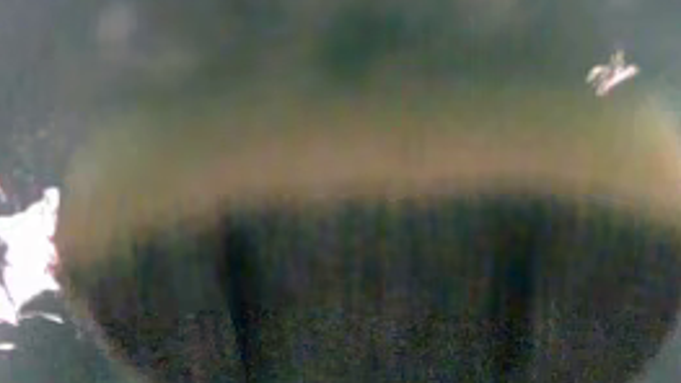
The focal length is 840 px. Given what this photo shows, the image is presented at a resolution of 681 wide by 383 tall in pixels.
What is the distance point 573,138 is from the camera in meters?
0.08

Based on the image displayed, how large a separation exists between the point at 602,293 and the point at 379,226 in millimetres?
25

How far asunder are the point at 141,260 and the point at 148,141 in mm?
12

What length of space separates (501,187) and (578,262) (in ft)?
0.04

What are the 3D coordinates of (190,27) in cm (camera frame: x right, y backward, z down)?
(-1.4, -8.2, -1.6)

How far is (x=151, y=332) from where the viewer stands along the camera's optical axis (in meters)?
0.09

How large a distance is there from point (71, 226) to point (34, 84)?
0.01 meters

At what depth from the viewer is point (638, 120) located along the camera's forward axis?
0.08 m

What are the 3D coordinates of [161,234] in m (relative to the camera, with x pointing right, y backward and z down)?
(-0.018, -0.086, 0.004)

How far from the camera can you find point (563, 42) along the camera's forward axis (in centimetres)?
8.0

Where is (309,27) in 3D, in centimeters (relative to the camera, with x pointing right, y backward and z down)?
(-0.3, -8.2, -1.6)

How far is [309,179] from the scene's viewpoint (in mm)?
82

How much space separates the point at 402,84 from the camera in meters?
0.08

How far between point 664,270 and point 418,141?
3.0cm

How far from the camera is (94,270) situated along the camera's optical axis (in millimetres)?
89

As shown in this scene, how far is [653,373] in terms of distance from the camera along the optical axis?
0.299ft

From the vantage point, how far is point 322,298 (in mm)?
86

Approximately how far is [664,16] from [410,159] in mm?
28
